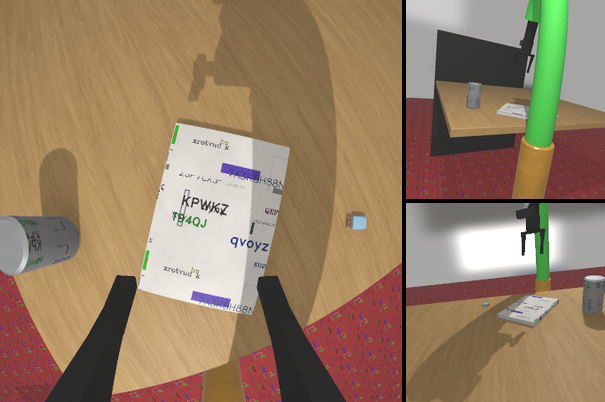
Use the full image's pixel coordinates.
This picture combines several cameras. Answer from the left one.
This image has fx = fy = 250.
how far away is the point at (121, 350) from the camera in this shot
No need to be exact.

32 cm

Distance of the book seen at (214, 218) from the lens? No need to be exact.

31 cm

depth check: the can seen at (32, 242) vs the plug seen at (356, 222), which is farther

the plug

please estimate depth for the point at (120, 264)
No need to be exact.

33 cm

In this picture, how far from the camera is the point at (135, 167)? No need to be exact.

33 cm

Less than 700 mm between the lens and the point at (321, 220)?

yes

